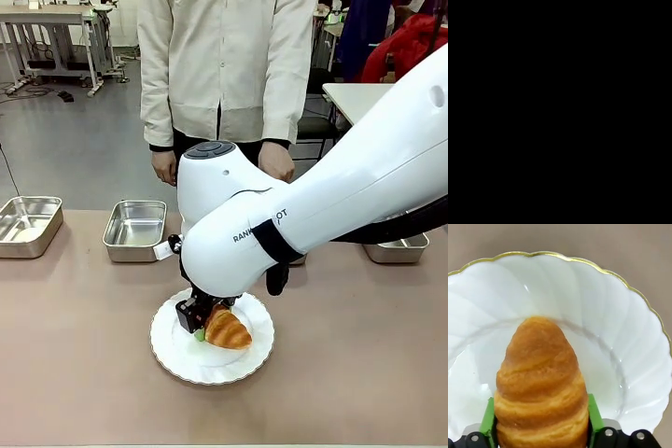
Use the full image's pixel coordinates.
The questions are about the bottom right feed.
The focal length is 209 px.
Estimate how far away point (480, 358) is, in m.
0.13
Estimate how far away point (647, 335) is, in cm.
12.0
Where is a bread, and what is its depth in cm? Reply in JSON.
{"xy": [541, 381], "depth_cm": 10.2}
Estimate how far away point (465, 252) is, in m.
0.11
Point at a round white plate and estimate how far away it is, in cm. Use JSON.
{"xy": [462, 322], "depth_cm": 12.1}
